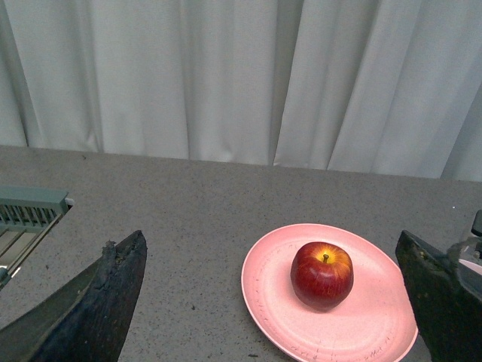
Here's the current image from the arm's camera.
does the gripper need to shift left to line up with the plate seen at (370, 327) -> No
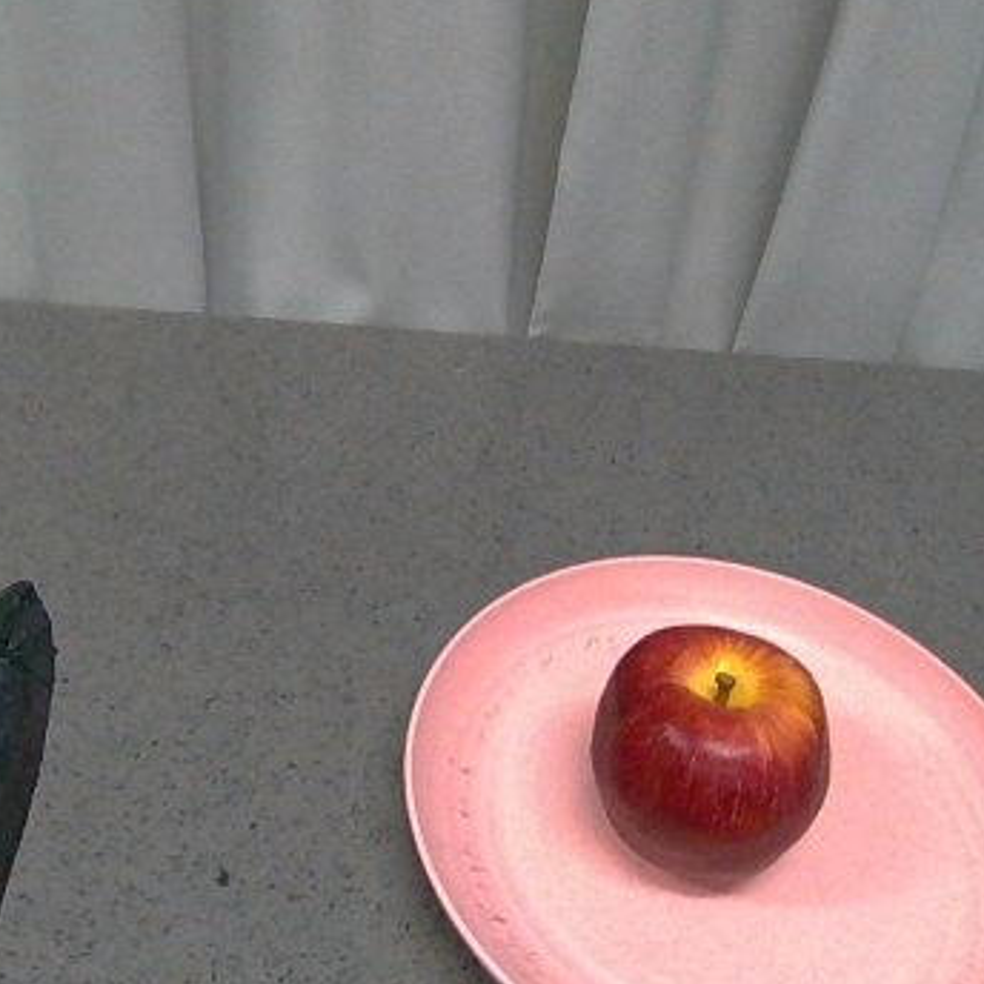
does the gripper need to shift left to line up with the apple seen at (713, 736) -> No
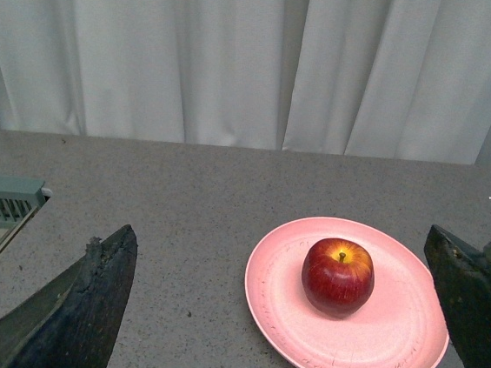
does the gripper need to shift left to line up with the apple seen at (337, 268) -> No
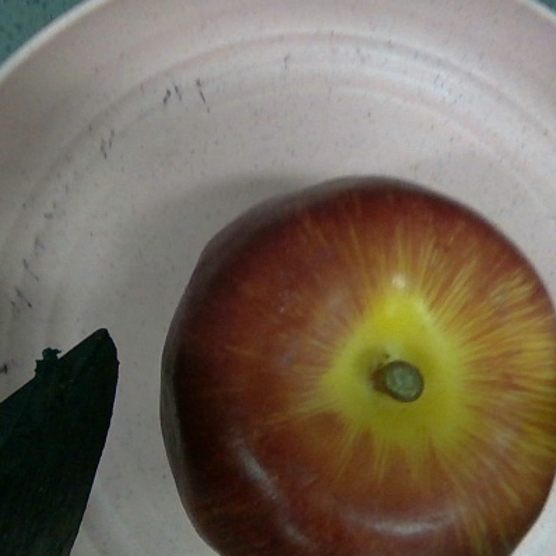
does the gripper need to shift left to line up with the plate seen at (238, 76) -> Yes
